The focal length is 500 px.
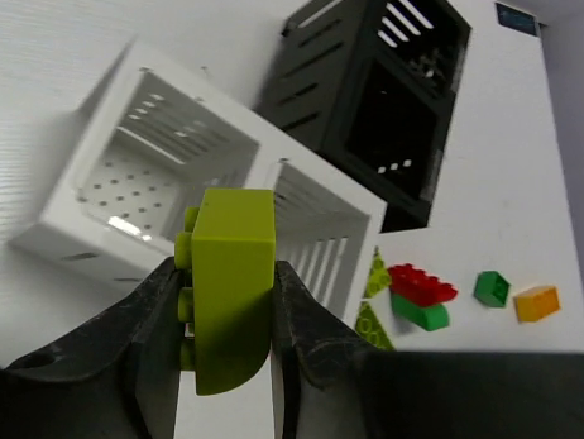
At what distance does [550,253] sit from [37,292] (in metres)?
0.661

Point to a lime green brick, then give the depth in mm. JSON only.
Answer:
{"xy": [230, 267], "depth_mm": 117}

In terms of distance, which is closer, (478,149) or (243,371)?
(243,371)

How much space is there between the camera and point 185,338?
0.126m

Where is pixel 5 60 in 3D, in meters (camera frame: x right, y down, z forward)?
(-0.195, -0.109, 0.319)

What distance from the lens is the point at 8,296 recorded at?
11.95 inches

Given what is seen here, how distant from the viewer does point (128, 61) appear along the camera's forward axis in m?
0.237

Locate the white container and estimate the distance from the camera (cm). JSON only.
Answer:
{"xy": [72, 247], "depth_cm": 23.3}

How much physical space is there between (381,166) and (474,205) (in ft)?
0.863

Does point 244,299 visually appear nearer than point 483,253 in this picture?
Yes

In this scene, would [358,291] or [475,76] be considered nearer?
[358,291]

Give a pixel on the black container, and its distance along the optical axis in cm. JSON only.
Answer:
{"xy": [357, 96], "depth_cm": 32.9}

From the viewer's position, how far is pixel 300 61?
1.300 ft

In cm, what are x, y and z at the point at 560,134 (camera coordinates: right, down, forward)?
(42.5, -13.5, 82.3)

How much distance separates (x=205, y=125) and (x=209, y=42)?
0.176 m

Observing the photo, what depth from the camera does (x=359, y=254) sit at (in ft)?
1.035

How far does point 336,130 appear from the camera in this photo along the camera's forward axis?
316 mm

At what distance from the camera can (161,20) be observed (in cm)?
39.5

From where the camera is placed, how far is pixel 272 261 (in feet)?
0.388

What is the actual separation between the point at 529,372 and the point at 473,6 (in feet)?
2.456
